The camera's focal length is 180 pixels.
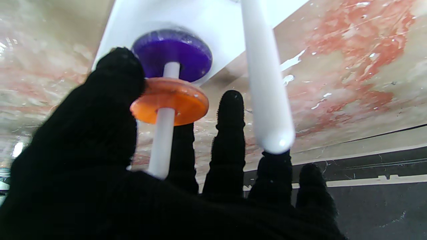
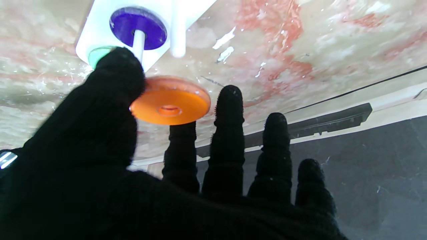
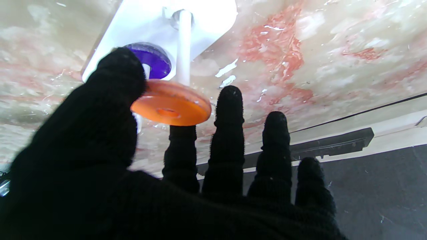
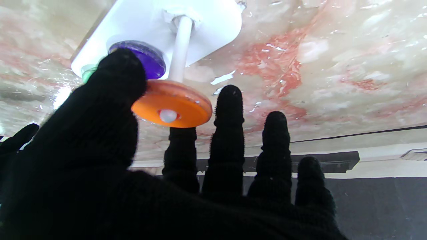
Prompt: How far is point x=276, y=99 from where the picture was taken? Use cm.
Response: 29.4

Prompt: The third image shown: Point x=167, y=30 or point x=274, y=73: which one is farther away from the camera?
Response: point x=274, y=73

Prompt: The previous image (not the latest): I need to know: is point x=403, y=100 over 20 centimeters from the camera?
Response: Yes

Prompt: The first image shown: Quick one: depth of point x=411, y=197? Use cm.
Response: 31.4

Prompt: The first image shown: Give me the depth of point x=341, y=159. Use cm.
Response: 43.5

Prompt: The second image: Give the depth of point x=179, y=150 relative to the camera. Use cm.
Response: 14.2

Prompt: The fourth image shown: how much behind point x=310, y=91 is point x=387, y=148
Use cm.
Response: 11.4

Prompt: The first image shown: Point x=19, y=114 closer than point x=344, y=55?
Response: No

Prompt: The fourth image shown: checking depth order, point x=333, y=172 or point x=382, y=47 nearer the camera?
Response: point x=382, y=47

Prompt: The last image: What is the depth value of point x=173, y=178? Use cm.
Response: 13.1

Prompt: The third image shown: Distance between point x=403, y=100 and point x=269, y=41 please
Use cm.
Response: 39.3

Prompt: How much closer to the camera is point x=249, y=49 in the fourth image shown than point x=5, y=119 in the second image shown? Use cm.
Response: 19.7

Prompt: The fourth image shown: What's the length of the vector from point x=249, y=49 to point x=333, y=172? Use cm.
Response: 39.0

